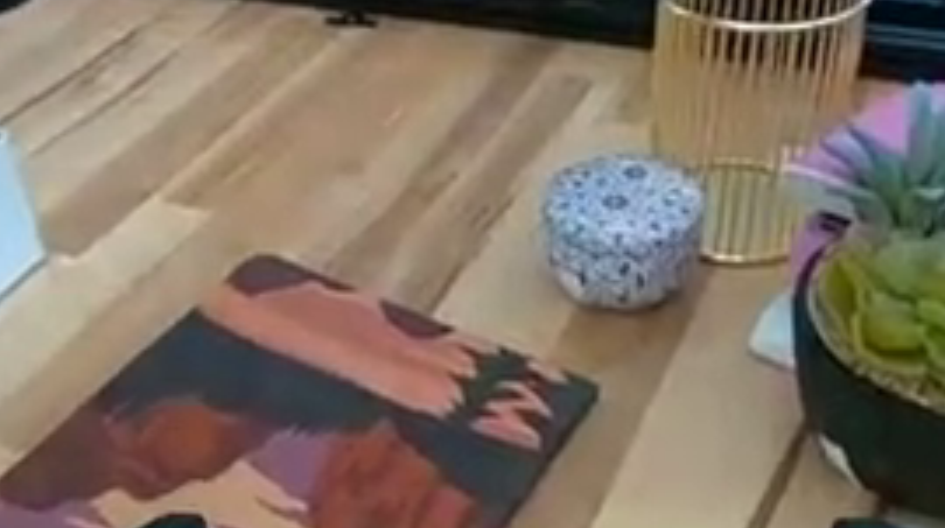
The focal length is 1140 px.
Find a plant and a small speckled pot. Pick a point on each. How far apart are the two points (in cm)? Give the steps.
Plant: at (925, 309), depth ≈ 31.9 cm
Small speckled pot: at (624, 204), depth ≈ 45.1 cm
Gap across the image ≈ 7.6 cm
Depth gap = 45.1 - 31.9 = 13.2 cm
Distance = sqrt(gap across the image^2 + depth gap^2) = sqrt(7.6^2 + 13.2^2) = 15.2 cm
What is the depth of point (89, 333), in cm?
48.6
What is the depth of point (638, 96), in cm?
61.4
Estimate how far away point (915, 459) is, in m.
0.33
